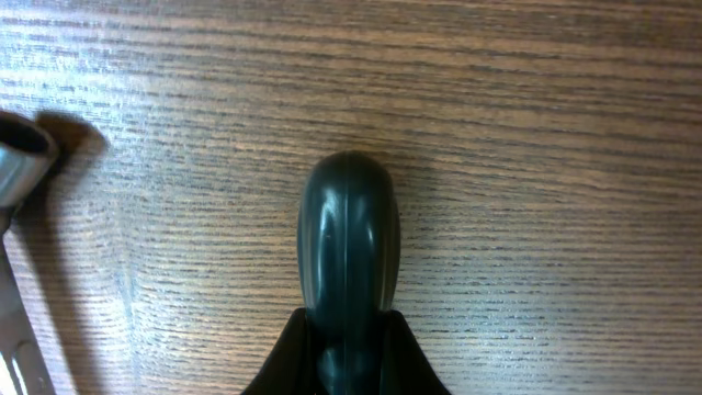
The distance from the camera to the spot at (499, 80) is 8.3 centimetres.
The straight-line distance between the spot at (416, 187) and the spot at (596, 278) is 5.6 centimetres.
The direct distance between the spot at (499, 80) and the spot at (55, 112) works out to 10.8 centimetres.
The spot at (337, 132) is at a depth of 8.7 centimetres.
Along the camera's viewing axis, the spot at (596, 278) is 9.5 centimetres out.
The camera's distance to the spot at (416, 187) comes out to 9.0 centimetres.
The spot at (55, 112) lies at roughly 8.7 centimetres from the camera.
